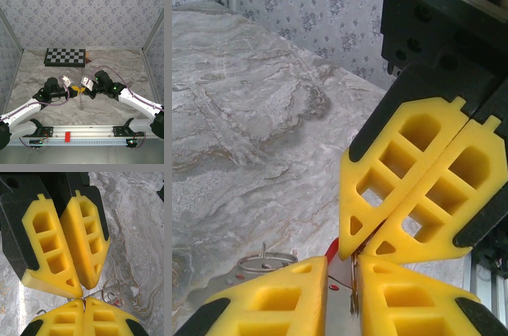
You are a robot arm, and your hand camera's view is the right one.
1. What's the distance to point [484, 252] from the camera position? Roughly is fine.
The depth is 0.38 m.
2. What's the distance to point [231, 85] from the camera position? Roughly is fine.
The depth is 0.46 m.
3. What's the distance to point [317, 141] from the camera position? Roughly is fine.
The depth is 0.44 m.
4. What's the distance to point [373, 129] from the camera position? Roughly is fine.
The depth is 0.09 m.
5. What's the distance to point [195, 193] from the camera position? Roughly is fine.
The depth is 0.31 m.
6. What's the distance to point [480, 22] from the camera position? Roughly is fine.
The depth is 0.08 m.
